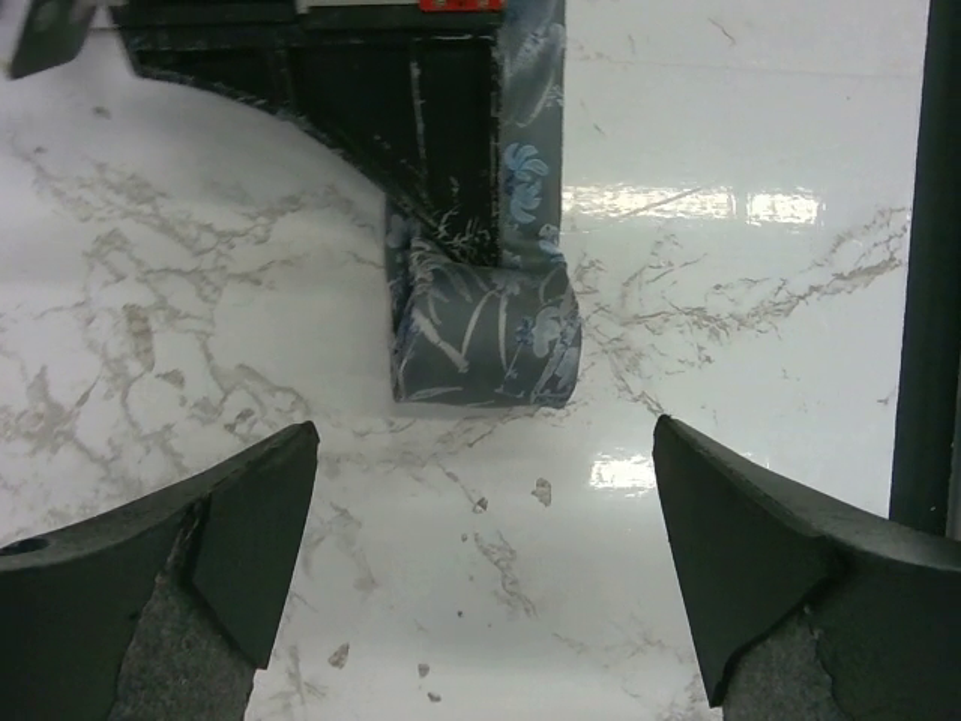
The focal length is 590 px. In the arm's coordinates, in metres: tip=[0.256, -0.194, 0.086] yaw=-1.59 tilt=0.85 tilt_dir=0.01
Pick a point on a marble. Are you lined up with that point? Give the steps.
Marble: at (195, 289)
Spot straight below the gripper: (489, 416)
Offset right in the image ~ -0.114 m
Offset up in the image ~ 0.046 m
Image right, in the arm's axes = (cos(yaw), sin(yaw)) = (cos(-1.59), sin(-1.59)) = (-0.019, -1.000)
Image up, in the arm's axes = (-sin(yaw), cos(yaw)) = (1.000, -0.019)
Move = offset right * image right + offset up * image up = -0.114 * (-0.019, -1.000) + 0.046 * (1.000, -0.019) = (0.048, 0.113) m
New position = tip + move = (0.256, -0.194) + (0.048, 0.113) = (0.304, -0.081) m
Distance to move = sqrt(0.048**2 + 0.113**2) = 0.123 m
Lined up (within 0.02 m)? 0.123 >= 0.02, so no
